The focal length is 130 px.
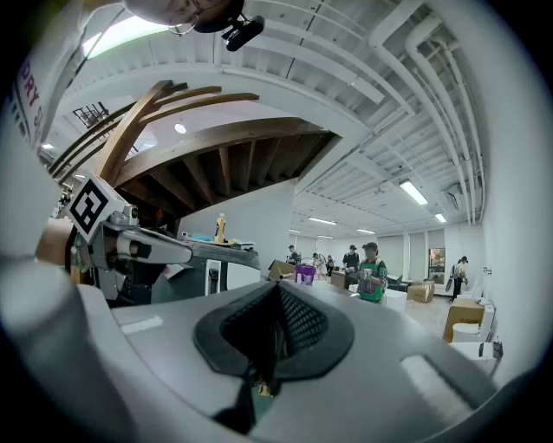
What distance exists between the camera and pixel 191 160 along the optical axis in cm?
87.9

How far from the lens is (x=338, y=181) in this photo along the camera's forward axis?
98.43 inches

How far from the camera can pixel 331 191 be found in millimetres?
2965

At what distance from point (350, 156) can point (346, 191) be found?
5.057 ft

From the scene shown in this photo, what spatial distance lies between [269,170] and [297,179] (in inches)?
28.35

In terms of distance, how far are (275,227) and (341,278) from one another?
3568 mm

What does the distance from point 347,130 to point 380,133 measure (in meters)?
0.35

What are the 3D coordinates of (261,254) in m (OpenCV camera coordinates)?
(-0.248, 0.538, 2.094)

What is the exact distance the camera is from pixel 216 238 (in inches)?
35.00

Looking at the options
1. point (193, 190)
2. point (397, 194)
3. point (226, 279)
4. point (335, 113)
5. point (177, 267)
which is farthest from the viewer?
point (397, 194)

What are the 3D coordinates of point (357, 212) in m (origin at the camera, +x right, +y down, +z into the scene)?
(2.626, -0.272, 3.831)

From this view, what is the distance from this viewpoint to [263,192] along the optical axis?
2191mm

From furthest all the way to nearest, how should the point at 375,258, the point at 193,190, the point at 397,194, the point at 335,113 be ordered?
the point at 397,194 → the point at 375,258 → the point at 193,190 → the point at 335,113

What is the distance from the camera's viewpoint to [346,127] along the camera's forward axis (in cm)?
107.1

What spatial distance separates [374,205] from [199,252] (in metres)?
4.21

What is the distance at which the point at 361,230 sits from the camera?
15.803 feet

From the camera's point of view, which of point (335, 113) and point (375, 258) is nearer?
point (335, 113)

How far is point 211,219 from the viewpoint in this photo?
6.130ft

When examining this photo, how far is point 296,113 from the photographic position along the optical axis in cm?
103.0

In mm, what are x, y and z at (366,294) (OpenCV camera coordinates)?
(1291, 1063, 1535)

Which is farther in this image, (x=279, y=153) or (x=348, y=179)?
(x=348, y=179)

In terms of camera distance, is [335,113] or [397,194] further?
[397,194]

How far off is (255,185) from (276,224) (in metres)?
0.76
